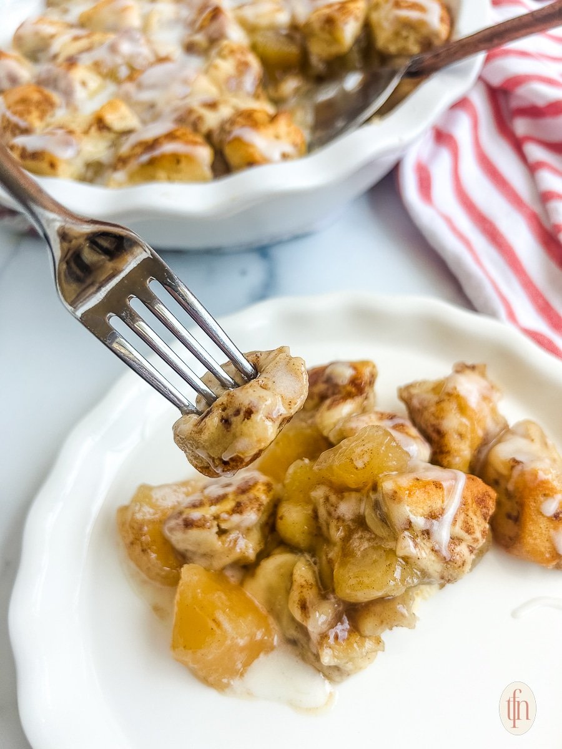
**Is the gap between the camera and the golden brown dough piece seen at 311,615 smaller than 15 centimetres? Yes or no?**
No

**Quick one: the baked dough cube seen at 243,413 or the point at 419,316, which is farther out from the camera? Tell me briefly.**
The point at 419,316 is more distant.

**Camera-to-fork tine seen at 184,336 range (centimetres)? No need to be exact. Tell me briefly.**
26 centimetres or so.

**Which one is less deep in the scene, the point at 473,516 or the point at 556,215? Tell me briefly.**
The point at 473,516 is closer.

